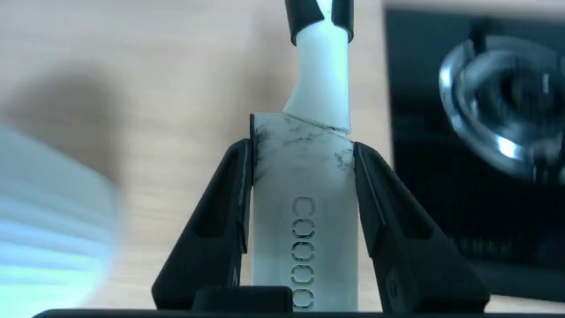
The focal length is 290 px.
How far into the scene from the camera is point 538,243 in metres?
0.311

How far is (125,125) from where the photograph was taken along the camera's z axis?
1.236ft

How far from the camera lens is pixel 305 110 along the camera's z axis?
13.5 centimetres

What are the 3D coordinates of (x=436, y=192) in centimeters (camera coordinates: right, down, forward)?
(18.0, 3.9, 33.5)

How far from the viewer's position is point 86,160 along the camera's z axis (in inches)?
13.95

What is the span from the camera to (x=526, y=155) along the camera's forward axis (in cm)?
34.5

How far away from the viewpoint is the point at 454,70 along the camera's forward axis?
40.7 centimetres

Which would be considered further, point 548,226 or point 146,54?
point 146,54

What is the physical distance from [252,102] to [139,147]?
155mm

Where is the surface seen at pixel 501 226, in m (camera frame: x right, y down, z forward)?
(0.245, 0.076, 0.319)

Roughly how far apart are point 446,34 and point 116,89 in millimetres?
490

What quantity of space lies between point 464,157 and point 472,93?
0.096m

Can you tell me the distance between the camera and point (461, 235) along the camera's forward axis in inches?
12.45

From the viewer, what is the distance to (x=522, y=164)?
1.124 ft

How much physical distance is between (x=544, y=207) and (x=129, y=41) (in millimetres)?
600

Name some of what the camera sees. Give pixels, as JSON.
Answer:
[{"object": "white knife", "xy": [304, 238]}]

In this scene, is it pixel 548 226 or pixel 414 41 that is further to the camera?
pixel 414 41
